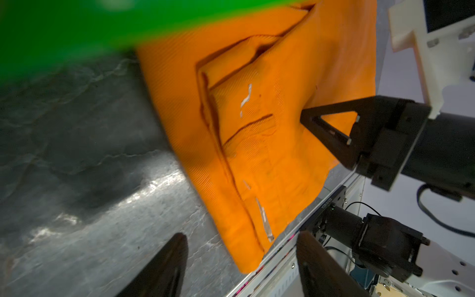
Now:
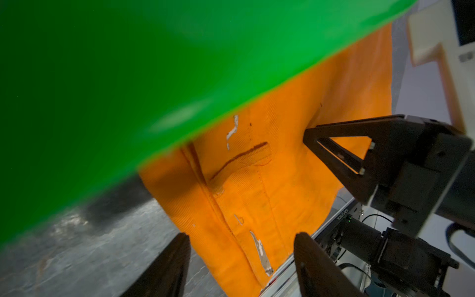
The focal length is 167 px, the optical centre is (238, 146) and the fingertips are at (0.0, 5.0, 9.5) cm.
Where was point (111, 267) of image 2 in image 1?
[86, 264]
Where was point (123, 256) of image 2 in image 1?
[99, 252]
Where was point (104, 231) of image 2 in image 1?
[76, 227]
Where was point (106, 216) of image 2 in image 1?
[78, 213]
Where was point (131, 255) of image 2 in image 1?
[108, 251]
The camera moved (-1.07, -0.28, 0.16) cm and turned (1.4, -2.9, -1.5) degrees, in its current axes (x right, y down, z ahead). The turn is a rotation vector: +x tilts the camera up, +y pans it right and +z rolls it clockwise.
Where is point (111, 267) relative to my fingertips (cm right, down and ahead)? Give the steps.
Match in image 1: (86, 264)
Lens distortion: small, but non-square pixels can throw off triangulation
Estimated depth ≈ 10.9 cm
Right of the camera ≈ -8.3 cm
Down from the camera ≈ 7.4 cm
From the fingertips = (right, down, depth) - fingertips = (-8.3, 7.4, 10.9) - (0.0, 5.0, 9.5) = (-8.3, 2.4, 1.4) cm
Is that point where the fingertips would close? no
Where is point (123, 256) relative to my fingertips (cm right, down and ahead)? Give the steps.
Match in image 1: (99, 252)
Lens distortion: small
Without the rotation = (99, 252) rotated by (-1.4, 2.9, 1.5) degrees = (108, 250)
Shift in x = 108 - 123 = -15 px
Pixels from centre = 108 - 238 = -130 px
Depth = (focal length * move right - pixels from centre * move ahead) / shift = (167 * (-1.07) - (-130) * 0.16) / (-15) = (-178.69 - (-20.8)) / (-15) = -157.89 / (-15) = 10.5 cm
Right of the camera ≈ -7.3 cm
Down from the camera ≈ 6.5 cm
From the fingertips = (right, down, depth) - fingertips = (-7.3, 6.5, 10.5) - (0.0, 5.0, 9.5) = (-7.3, 1.5, 1.0) cm
Is that point where the fingertips would close? no
